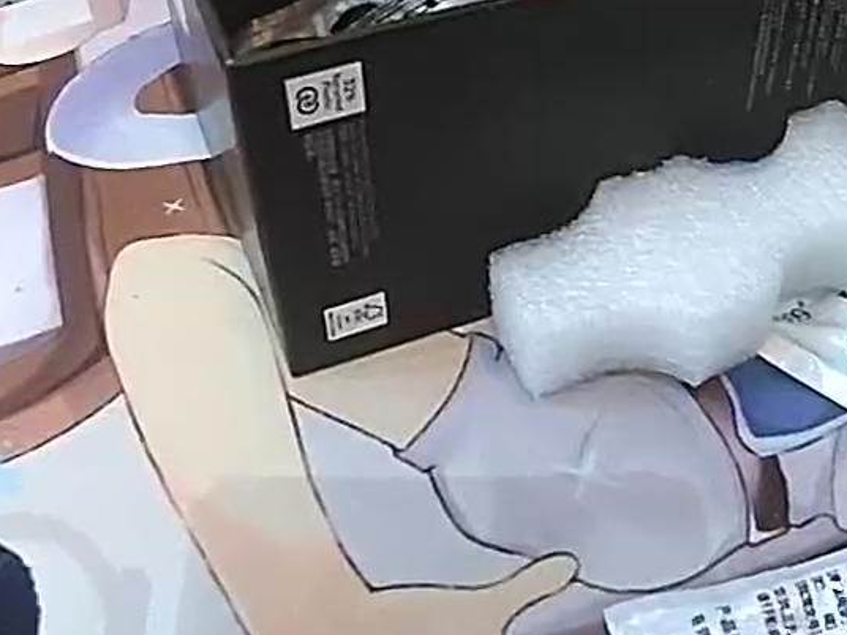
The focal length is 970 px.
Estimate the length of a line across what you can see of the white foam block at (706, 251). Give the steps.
Real size ≈ 4.1 cm
Opposite edges: (660, 166), (757, 345)
Size in the image = √((757 − 660)² + (345 − 166)²) = 204 px
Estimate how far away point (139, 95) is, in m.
0.276
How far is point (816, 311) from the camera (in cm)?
18.9
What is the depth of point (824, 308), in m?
0.190
